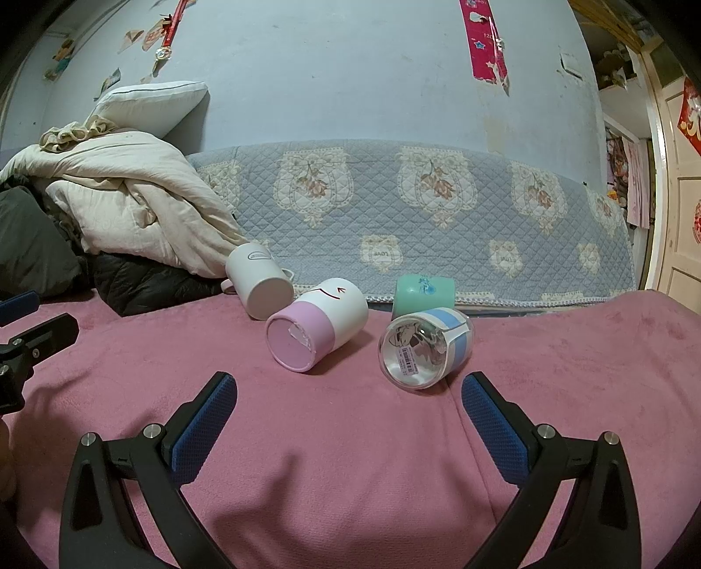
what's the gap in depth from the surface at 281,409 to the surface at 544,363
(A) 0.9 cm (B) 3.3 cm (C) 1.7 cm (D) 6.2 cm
D
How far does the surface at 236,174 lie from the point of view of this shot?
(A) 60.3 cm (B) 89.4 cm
A
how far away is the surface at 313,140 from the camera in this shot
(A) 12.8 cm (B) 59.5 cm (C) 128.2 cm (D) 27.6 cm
B
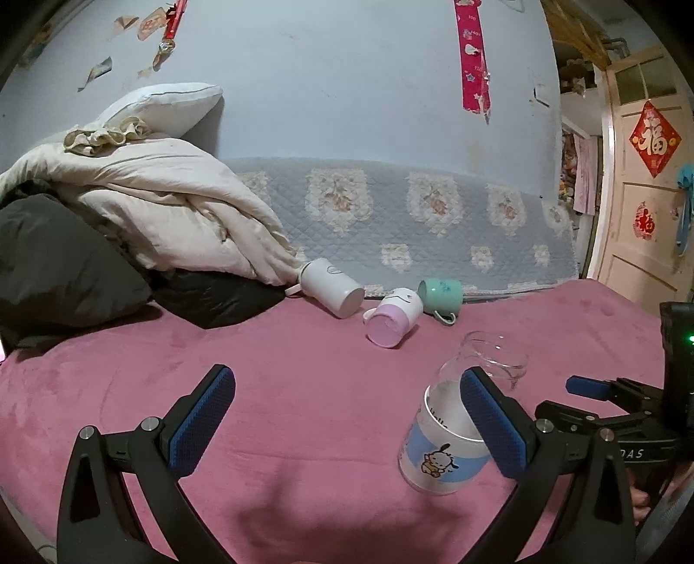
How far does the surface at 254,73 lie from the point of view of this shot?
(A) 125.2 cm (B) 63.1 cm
B
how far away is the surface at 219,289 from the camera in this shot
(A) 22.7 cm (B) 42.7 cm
B
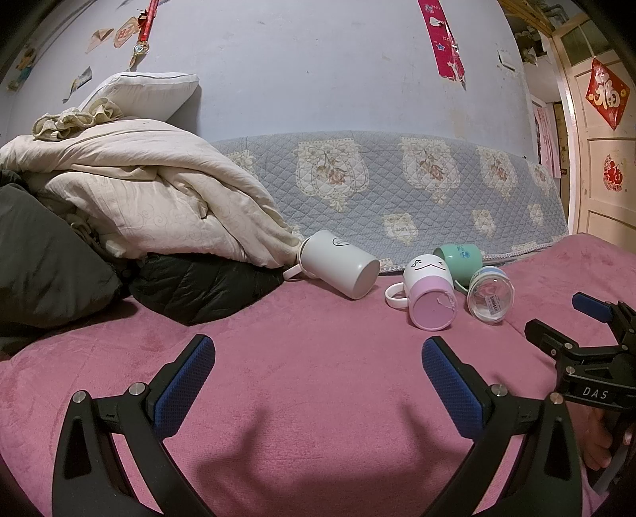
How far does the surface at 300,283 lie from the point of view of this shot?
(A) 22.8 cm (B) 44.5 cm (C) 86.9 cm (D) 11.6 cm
B
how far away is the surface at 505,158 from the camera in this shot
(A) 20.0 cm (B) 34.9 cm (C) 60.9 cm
C
